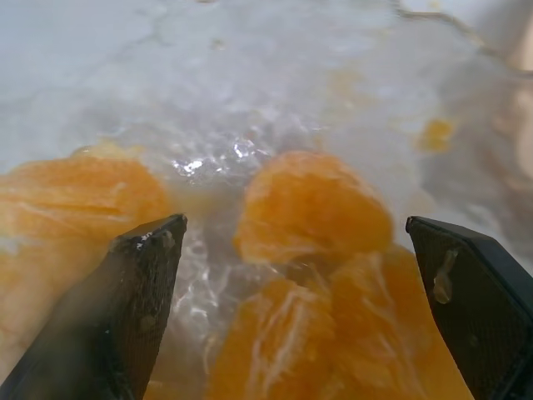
What's the camera's distance to the slippery orange segment? Give it in centimetres. Just the number.
9.7
What's the actual width across the slippery orange segment? Give it in centimetres. Just the number.
4.1
